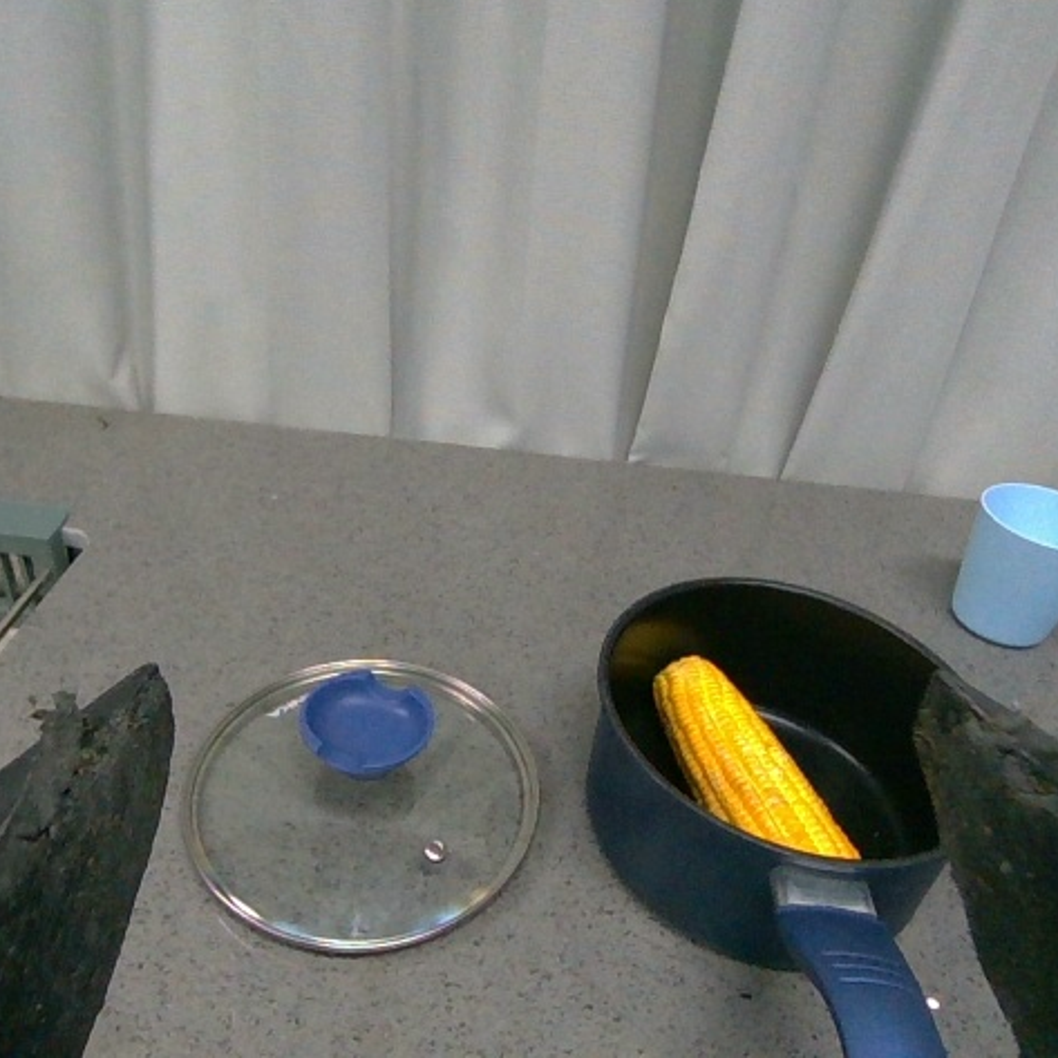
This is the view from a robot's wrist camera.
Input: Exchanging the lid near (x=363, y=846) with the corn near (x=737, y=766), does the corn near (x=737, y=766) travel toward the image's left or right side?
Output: left
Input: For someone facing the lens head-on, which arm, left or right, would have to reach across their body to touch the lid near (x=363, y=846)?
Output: left
